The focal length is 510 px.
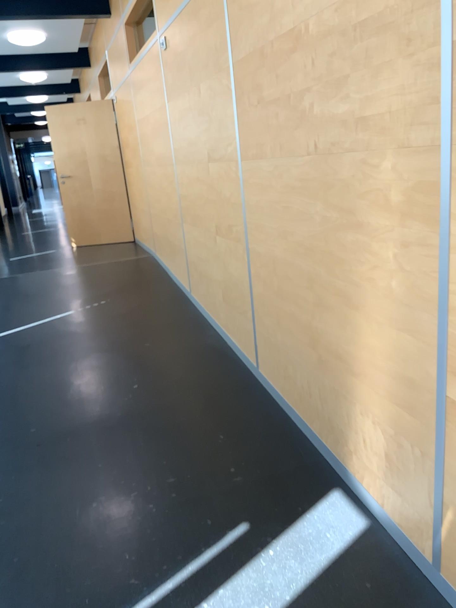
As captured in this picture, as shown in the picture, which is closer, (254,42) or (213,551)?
(213,551)

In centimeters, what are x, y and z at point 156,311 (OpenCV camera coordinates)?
(-62, 12, 450)

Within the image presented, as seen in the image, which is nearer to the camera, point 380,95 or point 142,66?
point 380,95

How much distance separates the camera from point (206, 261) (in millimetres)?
3920

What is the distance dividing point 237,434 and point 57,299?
9.52 feet

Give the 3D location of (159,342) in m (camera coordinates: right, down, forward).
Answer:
(-0.52, 0.34, 3.88)

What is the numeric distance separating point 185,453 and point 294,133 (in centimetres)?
162

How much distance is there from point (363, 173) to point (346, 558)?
1417mm

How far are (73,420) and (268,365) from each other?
3.83 ft

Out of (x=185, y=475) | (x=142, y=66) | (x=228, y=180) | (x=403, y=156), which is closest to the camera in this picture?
(x=403, y=156)

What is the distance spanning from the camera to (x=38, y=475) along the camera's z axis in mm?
2484

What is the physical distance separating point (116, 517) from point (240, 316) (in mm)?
1540

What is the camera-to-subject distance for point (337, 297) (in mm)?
2096

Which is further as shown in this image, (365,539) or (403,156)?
(365,539)

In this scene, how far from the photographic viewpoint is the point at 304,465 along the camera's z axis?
2.42m

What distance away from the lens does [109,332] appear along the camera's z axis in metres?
4.11

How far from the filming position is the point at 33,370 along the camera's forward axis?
3564 millimetres

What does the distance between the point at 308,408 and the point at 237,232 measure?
1.16 metres

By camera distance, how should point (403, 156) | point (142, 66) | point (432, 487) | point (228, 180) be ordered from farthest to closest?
point (142, 66)
point (228, 180)
point (432, 487)
point (403, 156)

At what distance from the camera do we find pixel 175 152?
4.22 m

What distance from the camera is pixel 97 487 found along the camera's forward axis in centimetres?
237

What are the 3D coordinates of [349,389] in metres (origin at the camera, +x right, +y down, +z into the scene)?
(0.51, 0.38, 2.12)

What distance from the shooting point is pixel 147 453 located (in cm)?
259
